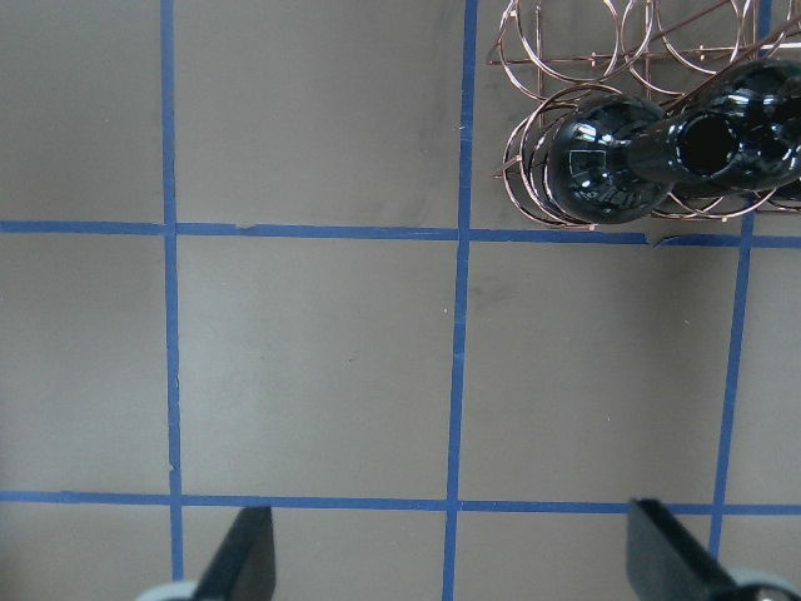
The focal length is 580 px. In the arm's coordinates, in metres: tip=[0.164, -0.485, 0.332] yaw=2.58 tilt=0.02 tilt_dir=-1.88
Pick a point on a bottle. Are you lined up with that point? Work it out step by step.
Bottle: pixel (616, 159)
Spot straight below the gripper: (420, 338)
Gap right in the image ≈ 0.097 m
Gap up in the image ≈ 0.119 m
Image right, in the arm's axes = (cos(yaw), sin(yaw)) = (cos(2.58), sin(2.58)) = (-0.846, 0.533)
Image up, in the arm's axes = (-sin(yaw), cos(yaw)) = (-0.533, -0.846)
Move = gap right · image right + gap up · image up = 0.097 · (-0.846, 0.533) + 0.119 · (-0.533, -0.846) = (-0.145, -0.049) m
New position = tip + move = (0.164, -0.485) + (-0.145, -0.049) = (0.019, -0.534) m
Length of the move = √((-0.145)² + (-0.049)²) = 0.153 m
Lined up (within 0.02 m)? 0.153 ≥ 0.02, so no
